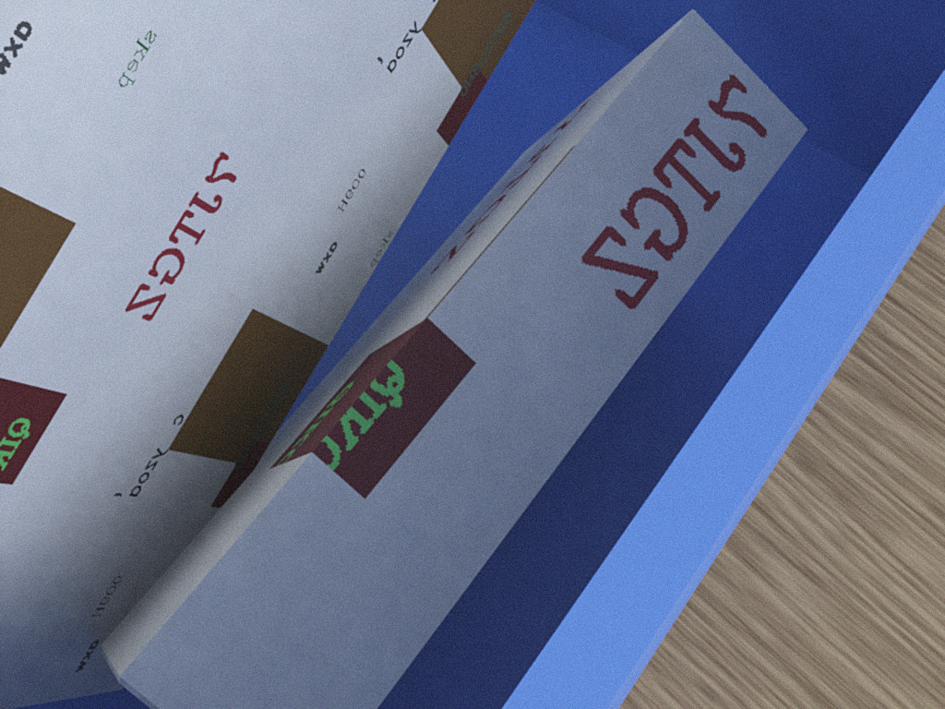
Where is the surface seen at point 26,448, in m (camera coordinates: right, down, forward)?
(-0.072, 0.015, 0.174)

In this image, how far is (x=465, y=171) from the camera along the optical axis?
0.328 meters

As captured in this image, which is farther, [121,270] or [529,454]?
[529,454]

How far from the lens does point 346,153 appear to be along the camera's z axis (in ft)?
0.691

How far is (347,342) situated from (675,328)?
92mm

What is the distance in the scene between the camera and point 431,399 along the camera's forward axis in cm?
19.3

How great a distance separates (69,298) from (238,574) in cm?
5.1

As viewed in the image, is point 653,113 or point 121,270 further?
point 653,113

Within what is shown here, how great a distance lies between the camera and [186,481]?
22.1 centimetres

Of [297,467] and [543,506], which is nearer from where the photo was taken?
[297,467]

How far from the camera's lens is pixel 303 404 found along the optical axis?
268mm

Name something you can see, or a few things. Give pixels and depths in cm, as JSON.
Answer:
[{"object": "box", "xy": [460, 397], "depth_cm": 19.5}]

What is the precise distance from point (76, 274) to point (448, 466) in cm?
7.0

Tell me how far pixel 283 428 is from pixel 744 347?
0.419 feet

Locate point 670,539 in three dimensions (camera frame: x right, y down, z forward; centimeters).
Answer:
(1.8, 1.7, 10.1)

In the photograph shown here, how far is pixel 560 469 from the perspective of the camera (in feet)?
0.928

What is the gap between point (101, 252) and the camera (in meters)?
0.166

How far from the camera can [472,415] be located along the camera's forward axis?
19.5 centimetres
